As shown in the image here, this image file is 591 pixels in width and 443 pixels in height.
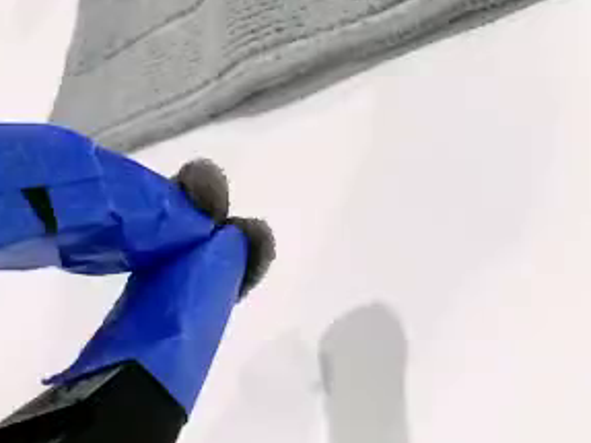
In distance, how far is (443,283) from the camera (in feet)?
0.483

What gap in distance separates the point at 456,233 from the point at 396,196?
1.5 cm

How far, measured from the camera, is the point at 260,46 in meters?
0.195

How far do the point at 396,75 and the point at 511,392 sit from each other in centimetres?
6.0

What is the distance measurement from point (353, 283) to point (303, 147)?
0.032 m

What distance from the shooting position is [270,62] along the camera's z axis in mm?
190

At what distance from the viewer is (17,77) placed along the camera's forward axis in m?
0.318

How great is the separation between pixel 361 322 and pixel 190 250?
0.042 m

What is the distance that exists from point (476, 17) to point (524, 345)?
5.5 centimetres

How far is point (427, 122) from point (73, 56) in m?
0.159

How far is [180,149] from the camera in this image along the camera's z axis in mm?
216

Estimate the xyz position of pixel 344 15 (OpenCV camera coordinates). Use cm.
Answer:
(1.0, -4.0, 17.7)

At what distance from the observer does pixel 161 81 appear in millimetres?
228

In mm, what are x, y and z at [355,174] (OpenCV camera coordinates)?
(11, -9, 168)

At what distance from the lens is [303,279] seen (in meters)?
0.172

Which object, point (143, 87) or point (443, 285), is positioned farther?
point (143, 87)

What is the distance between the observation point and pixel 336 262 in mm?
166

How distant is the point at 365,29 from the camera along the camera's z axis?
0.561ft

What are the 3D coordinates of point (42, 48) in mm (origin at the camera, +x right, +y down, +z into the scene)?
(-84, -57, 305)

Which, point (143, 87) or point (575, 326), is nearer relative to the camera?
point (575, 326)
